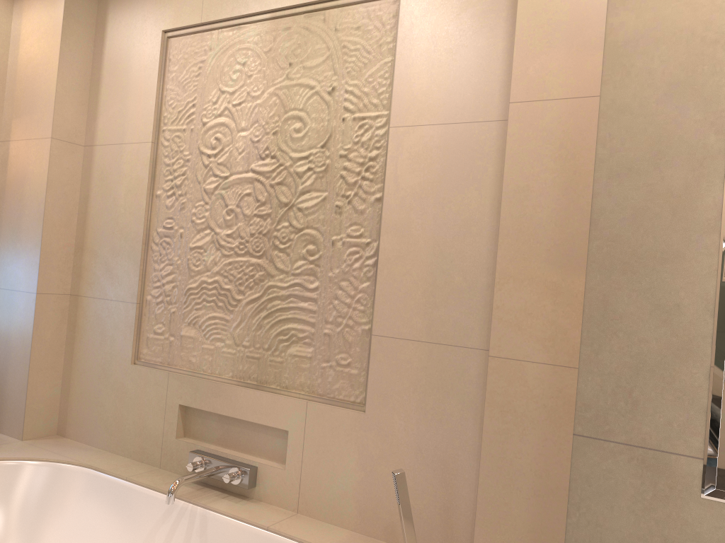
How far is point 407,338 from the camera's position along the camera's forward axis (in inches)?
73.0

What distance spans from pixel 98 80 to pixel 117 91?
0.46 feet

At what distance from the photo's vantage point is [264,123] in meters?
2.22

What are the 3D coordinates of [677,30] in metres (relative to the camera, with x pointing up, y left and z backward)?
(0.27, -0.35, -0.70)

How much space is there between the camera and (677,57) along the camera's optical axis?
2.28ft

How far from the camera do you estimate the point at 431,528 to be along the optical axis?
1.78 m

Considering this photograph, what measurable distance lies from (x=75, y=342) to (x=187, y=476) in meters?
0.97

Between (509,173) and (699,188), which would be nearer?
(699,188)

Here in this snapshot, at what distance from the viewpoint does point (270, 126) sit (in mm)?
2209

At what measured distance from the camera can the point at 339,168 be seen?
2.05 meters

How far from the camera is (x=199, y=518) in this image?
2.01 m

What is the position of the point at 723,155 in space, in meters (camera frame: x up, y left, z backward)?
(0.12, -0.38, -0.67)

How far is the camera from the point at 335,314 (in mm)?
2016

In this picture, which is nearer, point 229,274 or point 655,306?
point 655,306

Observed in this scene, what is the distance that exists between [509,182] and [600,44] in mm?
377

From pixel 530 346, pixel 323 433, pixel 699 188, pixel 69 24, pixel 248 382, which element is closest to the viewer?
pixel 699 188

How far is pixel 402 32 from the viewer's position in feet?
6.32

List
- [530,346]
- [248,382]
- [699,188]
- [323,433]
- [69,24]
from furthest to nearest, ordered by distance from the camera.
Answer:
1. [69,24]
2. [248,382]
3. [323,433]
4. [530,346]
5. [699,188]

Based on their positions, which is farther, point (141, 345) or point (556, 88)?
point (141, 345)

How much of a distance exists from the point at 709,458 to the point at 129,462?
2203mm

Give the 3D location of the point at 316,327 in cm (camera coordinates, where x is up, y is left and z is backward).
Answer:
(-18, 15, -205)

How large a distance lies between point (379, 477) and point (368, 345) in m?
0.39

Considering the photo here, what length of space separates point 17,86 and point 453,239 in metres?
2.10
